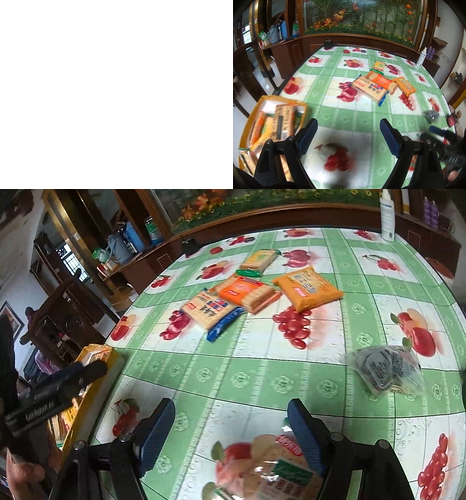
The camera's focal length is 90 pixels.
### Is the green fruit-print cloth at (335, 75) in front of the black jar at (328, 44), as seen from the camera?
yes

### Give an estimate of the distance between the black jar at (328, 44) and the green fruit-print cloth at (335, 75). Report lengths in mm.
309 mm

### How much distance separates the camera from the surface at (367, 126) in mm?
205 mm

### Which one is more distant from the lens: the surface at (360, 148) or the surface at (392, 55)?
the surface at (392, 55)

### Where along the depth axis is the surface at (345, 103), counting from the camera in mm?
245 mm

